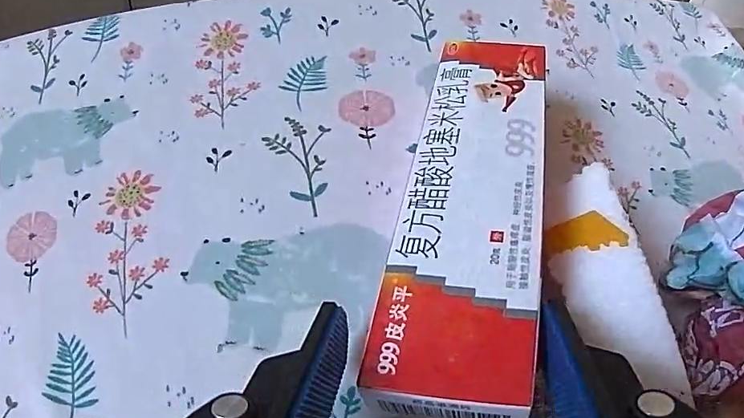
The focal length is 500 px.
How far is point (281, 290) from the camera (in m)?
0.139
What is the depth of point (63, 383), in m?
0.102
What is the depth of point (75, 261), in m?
0.126
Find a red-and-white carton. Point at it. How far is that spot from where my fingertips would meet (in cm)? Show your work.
Where the fingertips would meet: pixel (445, 318), depth ≈ 13.1 cm
Red-and-white carton: pixel (462, 242), depth ≈ 12.8 cm
Forward = object depth - fingertip depth = 12.8 - 13.1 = -0.3 cm
Right of the fingertips ≈ 0.4 cm
Down from the fingertips ≈ -2.1 cm
Total distance = √(forward² + right² + down²) = √((-0.3)² + 0.4² + (-2.1)²) = 2.2 cm
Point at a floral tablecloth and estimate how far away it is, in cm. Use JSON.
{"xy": [47, 142], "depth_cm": 14.7}
